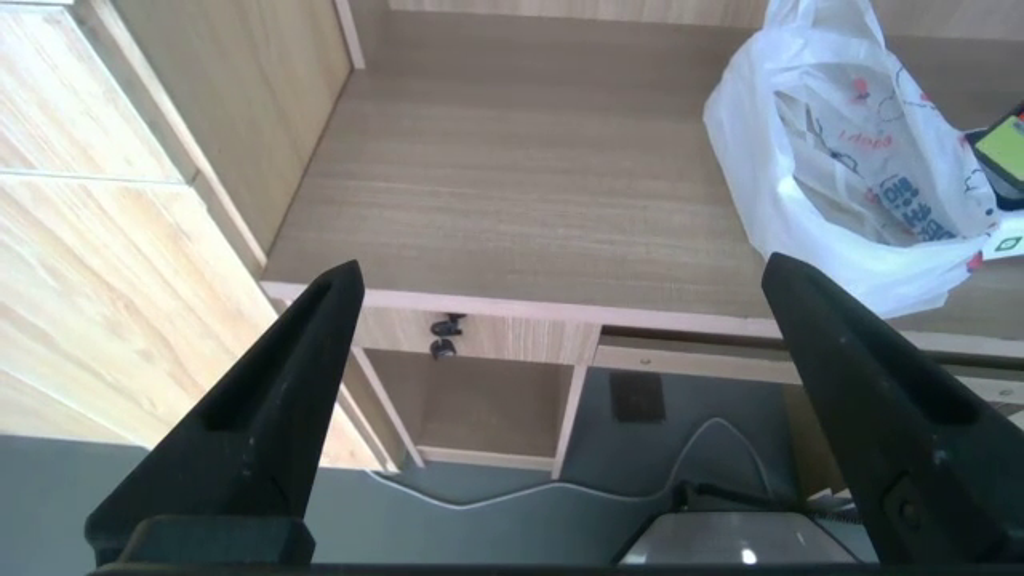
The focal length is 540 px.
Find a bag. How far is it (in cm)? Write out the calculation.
Location: (861, 191)
Edge pixels: (746, 231), (929, 101)
Span in pixels = √((929 − 746)² + (231 − 101)²) = 224 px
True span ≈ 20.7 cm
Distance from the camera = focal length × true span / span in pixels = 540 × 20.7 / 224 = 49.9 cm
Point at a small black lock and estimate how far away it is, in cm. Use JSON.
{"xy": [442, 346], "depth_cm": 52.1}
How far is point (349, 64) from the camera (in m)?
0.634
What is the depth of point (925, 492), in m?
0.078
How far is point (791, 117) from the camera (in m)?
0.586
